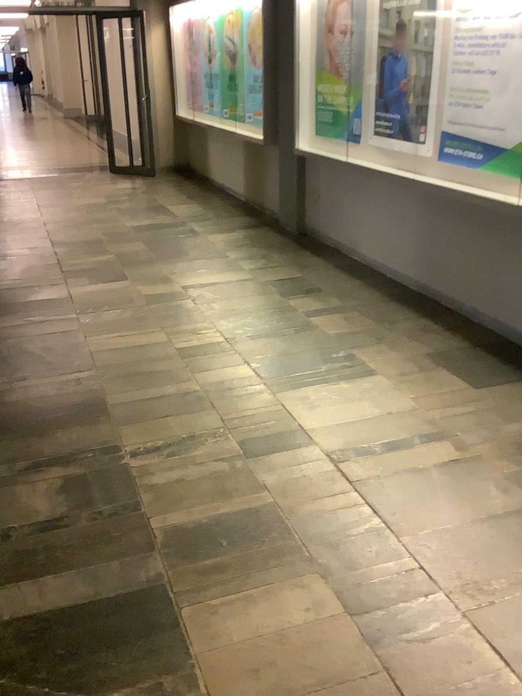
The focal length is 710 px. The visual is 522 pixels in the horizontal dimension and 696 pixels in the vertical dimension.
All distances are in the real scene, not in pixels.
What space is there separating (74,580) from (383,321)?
103 inches

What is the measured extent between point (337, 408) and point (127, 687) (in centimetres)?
167

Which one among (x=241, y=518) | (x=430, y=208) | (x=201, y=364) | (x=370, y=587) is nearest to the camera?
(x=370, y=587)

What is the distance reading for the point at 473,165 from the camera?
3948 millimetres

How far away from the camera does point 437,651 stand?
192 cm

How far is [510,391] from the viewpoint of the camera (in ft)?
11.1

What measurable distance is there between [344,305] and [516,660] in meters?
2.90

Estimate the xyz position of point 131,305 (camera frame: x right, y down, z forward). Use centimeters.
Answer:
(-85, -28, 461)

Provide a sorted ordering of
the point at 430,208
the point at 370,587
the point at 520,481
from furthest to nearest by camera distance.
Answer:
the point at 430,208 > the point at 520,481 > the point at 370,587

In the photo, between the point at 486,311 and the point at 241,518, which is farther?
the point at 486,311

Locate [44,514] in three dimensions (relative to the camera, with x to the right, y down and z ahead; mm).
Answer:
(-763, 587, 2508)

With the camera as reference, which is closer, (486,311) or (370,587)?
(370,587)

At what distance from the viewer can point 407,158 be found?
4578 mm

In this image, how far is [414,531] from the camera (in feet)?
7.90

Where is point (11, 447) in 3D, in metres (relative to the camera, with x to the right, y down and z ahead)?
(-1.04, 0.42, 2.95)

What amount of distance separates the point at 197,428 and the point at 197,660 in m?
1.28

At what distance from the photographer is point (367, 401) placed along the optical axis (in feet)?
10.8

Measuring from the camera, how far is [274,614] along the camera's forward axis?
2.06 m

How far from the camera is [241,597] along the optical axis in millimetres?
2126

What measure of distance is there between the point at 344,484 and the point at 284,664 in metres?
0.88

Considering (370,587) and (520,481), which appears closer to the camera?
(370,587)

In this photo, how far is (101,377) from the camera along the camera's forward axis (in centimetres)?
359

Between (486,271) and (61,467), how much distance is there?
8.55 feet
